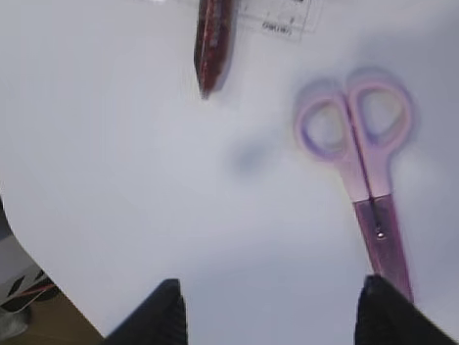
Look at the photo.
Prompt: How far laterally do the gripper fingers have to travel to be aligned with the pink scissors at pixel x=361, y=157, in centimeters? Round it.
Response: right 5 cm

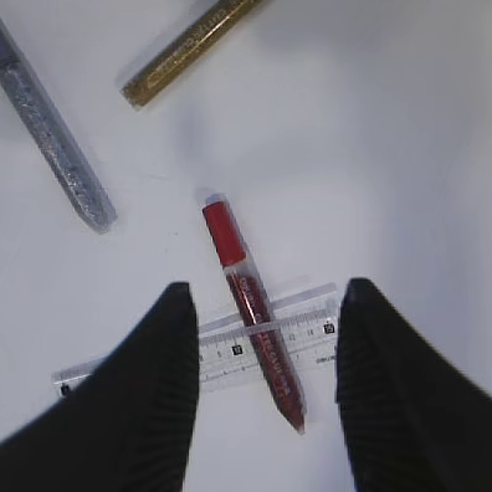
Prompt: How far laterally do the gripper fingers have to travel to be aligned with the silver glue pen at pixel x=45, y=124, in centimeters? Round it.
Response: left 11 cm

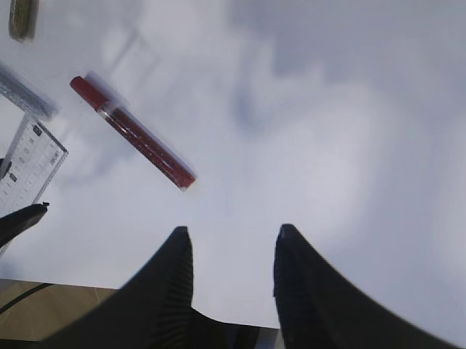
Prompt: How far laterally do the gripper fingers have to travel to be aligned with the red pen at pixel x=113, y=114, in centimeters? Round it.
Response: left 9 cm

